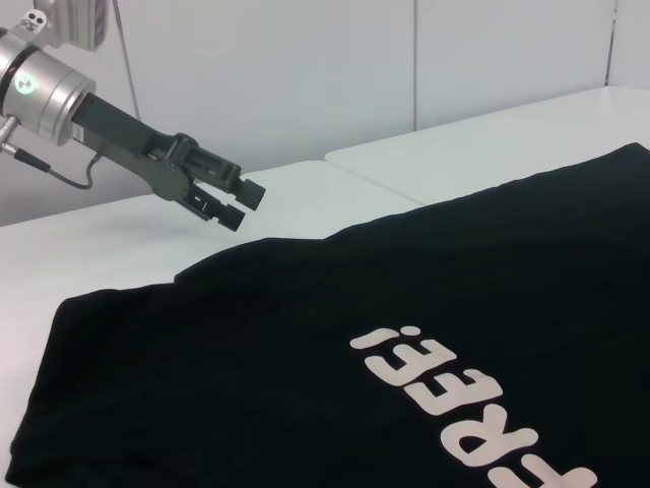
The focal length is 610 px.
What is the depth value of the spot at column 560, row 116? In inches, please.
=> The camera is 36.4 in from the spot at column 560, row 116.
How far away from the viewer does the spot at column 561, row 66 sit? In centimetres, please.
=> Estimated at 101.9 cm.
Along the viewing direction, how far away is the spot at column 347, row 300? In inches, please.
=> Roughly 18.4 in.
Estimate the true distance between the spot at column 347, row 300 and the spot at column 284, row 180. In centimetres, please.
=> Somewhere around 32.3 cm.
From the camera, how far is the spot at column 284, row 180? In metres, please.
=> That's 0.758 m.
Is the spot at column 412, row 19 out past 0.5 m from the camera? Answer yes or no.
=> yes
